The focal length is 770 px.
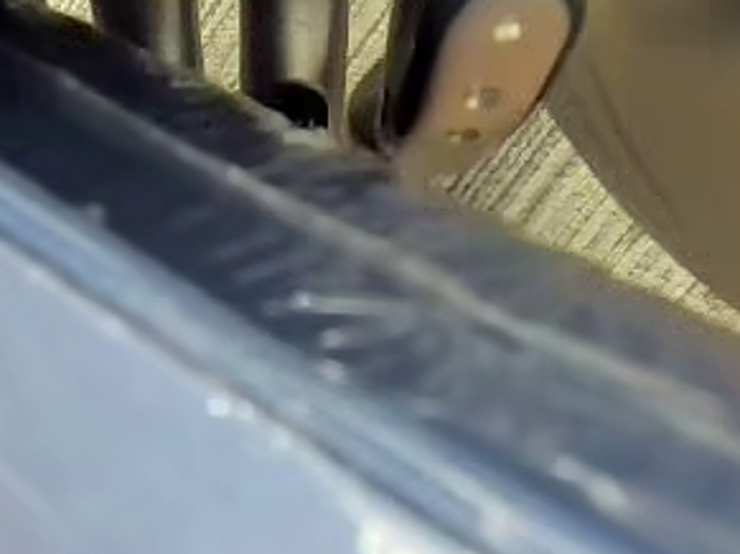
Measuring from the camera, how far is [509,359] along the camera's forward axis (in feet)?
0.210

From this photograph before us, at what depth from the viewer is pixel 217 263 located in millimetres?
60

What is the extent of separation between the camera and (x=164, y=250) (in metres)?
0.059

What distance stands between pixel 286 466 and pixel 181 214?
0.073ft

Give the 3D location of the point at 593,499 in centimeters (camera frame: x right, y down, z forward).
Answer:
(1.5, 1.5, 5.8)

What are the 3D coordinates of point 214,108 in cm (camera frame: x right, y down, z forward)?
(-1.5, -1.6, 7.4)

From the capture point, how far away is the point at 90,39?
7.5 cm

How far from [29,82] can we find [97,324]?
1.08 inches

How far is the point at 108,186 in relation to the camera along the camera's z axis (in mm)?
62

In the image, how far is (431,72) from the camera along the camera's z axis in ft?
0.331

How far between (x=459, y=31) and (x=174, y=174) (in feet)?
0.149

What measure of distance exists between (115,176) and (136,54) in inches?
0.75

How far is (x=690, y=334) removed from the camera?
77 millimetres

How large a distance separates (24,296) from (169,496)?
0.066 feet

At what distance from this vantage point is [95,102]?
0.069m

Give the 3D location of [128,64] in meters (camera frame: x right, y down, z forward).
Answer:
(-0.024, -0.021, 0.074)

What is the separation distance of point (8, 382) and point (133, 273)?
1.7cm

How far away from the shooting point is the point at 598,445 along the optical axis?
0.203 feet
